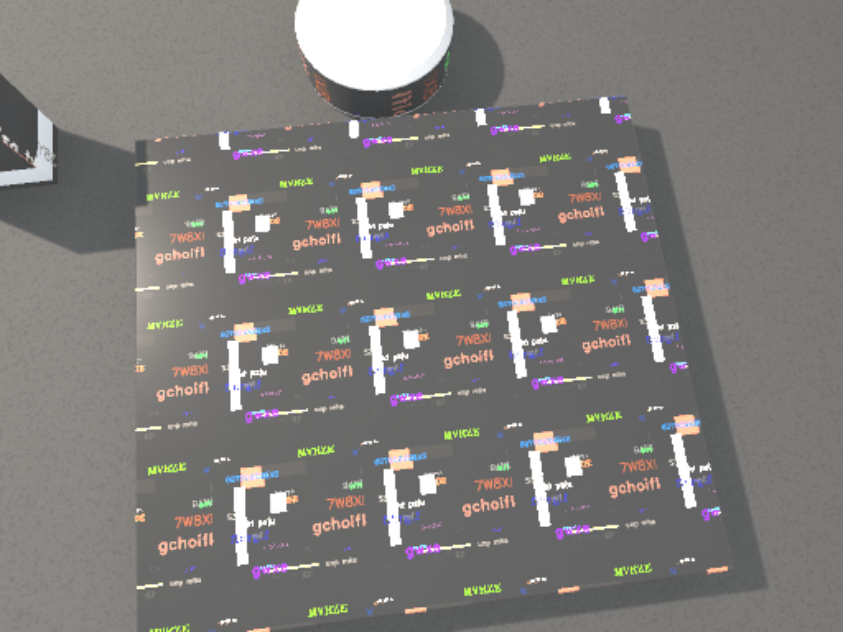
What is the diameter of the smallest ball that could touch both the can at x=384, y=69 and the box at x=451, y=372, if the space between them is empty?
approx. 12 mm
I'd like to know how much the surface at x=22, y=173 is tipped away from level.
approx. 90 degrees
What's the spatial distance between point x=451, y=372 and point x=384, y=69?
approx. 160 mm
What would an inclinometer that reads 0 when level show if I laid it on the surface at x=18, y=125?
approx. 90 degrees
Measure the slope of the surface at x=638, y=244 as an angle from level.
approx. 0 degrees
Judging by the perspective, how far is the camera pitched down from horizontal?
approx. 76 degrees
